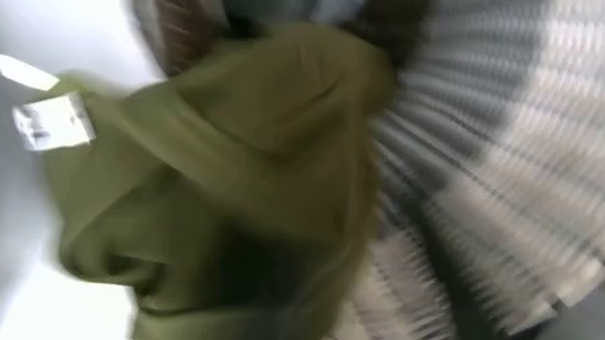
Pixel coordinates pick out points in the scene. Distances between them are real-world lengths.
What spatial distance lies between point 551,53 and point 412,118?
150mm

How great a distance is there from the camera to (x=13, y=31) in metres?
0.491

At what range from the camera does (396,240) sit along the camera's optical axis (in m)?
0.374

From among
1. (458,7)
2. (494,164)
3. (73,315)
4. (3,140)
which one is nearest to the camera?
(494,164)

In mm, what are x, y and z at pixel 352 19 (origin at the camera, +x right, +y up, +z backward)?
(67, 199, -567)

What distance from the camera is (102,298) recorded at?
0.634m

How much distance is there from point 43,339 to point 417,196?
578 mm

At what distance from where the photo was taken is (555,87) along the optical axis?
0.336m

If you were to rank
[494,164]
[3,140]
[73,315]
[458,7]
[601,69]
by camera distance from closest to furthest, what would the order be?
[601,69]
[494,164]
[458,7]
[3,140]
[73,315]

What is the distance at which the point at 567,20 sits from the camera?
0.328 metres

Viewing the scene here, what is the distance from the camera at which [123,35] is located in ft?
1.746

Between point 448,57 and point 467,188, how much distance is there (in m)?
0.154

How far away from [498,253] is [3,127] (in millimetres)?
555

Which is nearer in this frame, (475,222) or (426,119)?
(475,222)

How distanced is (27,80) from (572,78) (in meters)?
0.565

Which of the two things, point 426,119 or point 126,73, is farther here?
point 126,73

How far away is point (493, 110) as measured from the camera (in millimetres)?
385

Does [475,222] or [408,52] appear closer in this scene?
[475,222]

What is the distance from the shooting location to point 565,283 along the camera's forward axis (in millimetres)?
267

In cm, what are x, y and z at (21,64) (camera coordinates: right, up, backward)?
(-32.4, 12.2, -50.4)

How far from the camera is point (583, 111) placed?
31.2cm

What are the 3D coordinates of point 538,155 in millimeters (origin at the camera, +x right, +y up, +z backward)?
(188, 12, -333)

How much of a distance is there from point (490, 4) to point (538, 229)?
22.0cm
